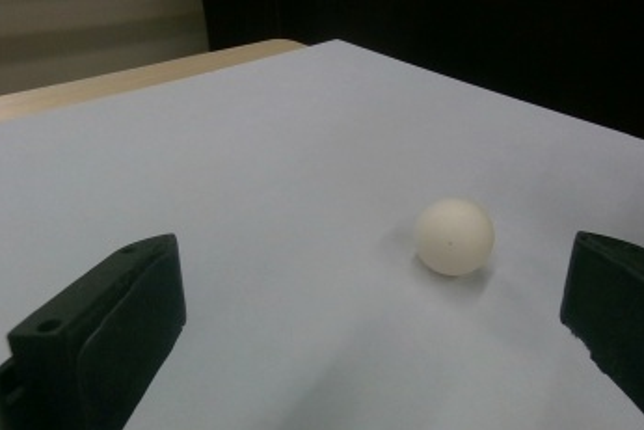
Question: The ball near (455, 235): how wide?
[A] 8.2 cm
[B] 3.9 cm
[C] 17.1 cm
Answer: [B] 3.9 cm

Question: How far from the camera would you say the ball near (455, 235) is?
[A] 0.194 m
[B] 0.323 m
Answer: [A] 0.194 m

